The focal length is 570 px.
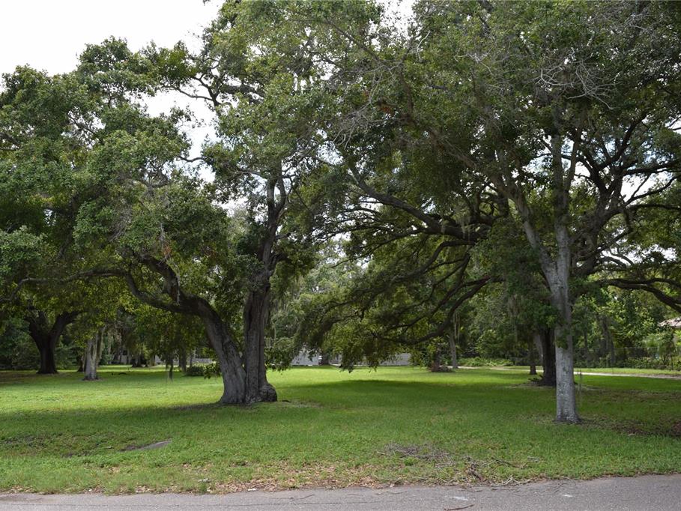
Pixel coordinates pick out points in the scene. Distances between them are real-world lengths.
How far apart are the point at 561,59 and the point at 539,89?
0.68 metres

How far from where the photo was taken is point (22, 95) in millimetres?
13682

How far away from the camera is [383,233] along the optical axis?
19.0m

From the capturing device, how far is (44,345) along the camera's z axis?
40.2 metres

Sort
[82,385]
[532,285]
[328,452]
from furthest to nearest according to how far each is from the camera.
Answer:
[82,385] → [532,285] → [328,452]

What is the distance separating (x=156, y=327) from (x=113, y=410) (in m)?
5.06

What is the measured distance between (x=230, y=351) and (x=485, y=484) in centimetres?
1117

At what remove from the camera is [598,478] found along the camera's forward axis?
25.0 feet

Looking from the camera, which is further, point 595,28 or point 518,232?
point 518,232

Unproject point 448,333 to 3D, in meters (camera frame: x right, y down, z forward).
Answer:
(6.30, 4.57, 33.27)

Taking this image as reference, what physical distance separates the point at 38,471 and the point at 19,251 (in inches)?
206

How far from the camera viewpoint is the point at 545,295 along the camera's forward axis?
12.9m

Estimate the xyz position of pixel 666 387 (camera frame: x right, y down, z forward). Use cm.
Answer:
(1347, 547, 2346)

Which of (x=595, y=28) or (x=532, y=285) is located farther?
(x=532, y=285)

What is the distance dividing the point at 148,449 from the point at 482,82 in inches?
365

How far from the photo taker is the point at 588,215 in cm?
1486

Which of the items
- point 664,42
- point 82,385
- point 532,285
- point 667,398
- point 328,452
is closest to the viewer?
point 328,452

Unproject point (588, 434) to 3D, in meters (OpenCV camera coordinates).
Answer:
(4.72, 3.41, 10.81)

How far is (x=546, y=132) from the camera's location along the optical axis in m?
12.7

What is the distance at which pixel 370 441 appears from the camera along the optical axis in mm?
10150

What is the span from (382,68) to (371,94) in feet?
1.80

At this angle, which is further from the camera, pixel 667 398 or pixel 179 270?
pixel 667 398

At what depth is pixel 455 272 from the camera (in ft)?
72.1
